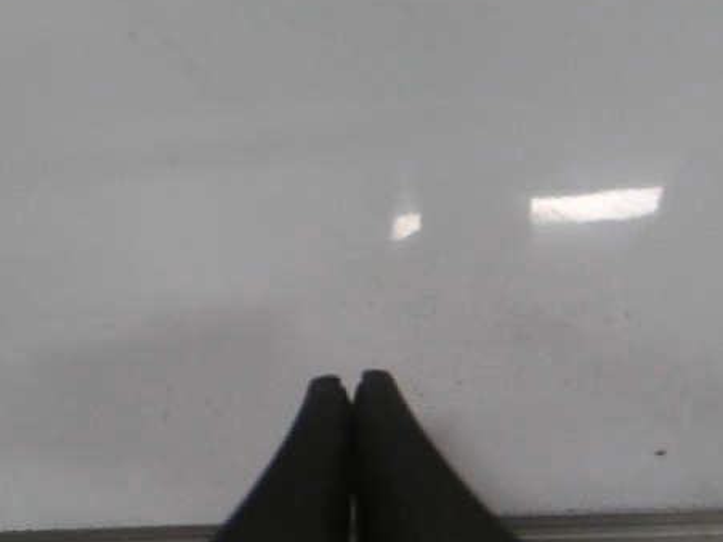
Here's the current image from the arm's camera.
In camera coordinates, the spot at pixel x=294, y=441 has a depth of 9.4 centimeters.
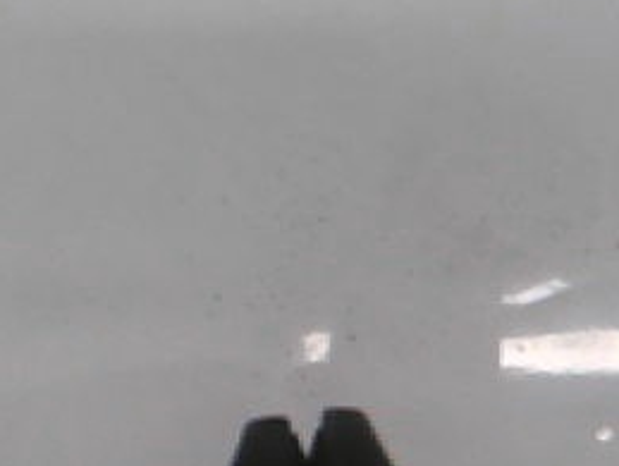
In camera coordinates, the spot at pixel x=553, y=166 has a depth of 15.6 centimeters.
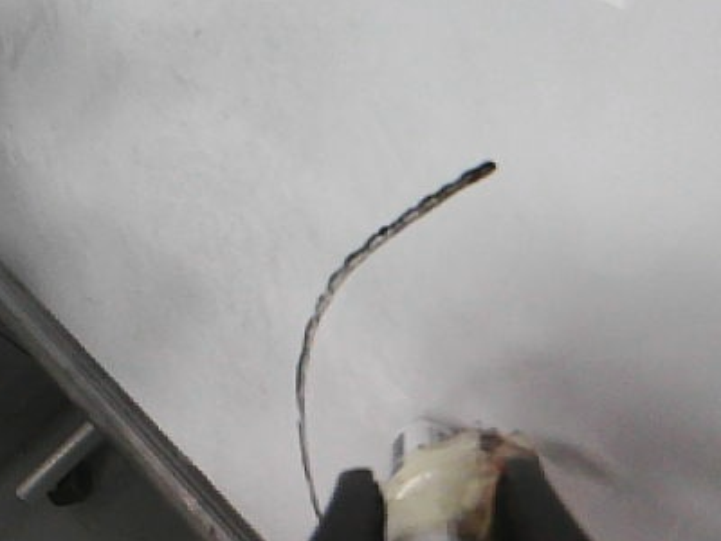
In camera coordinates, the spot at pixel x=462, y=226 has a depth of 17.9 centimeters.
